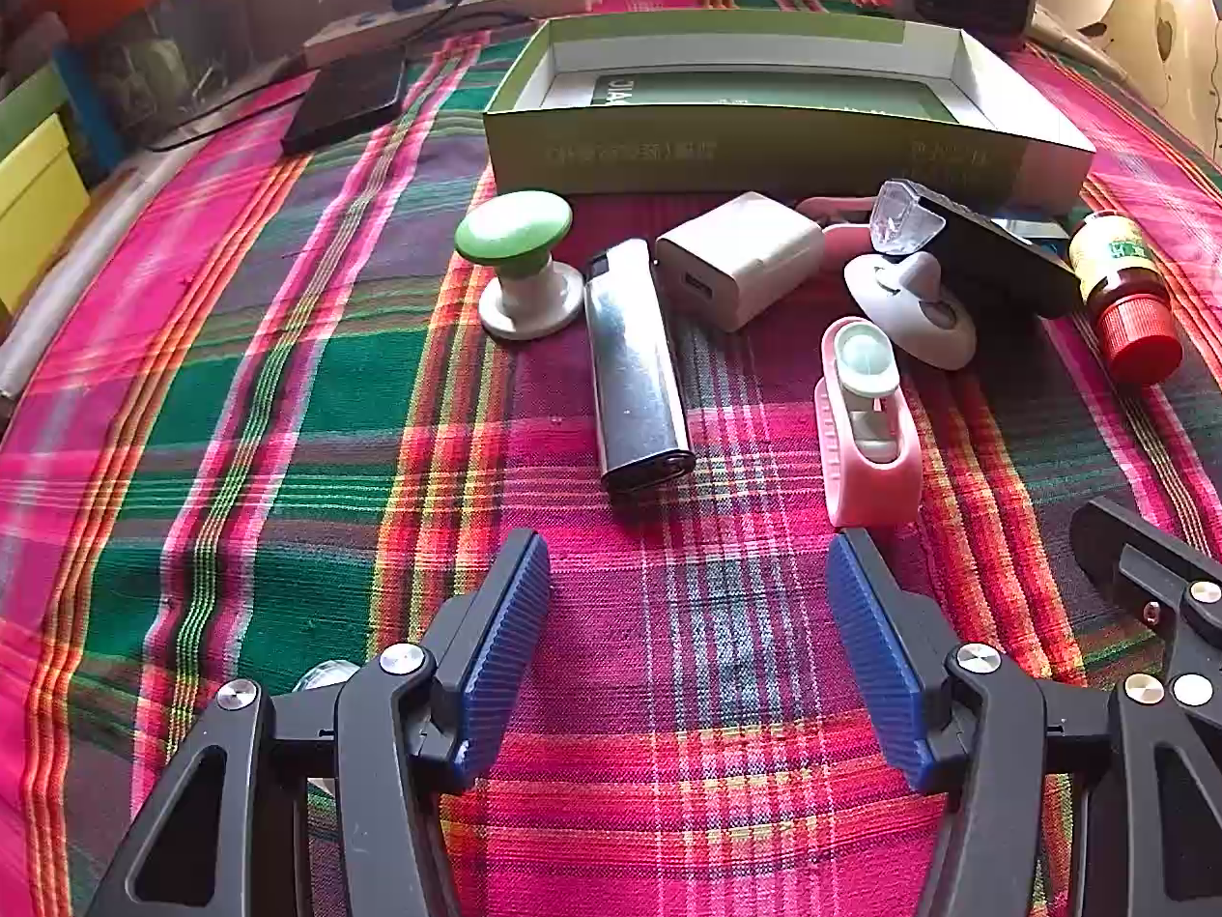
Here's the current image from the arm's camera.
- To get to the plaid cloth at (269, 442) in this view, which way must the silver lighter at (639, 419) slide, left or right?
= left
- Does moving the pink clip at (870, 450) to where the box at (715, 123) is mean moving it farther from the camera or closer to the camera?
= farther
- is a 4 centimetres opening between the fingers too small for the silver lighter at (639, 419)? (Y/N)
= N
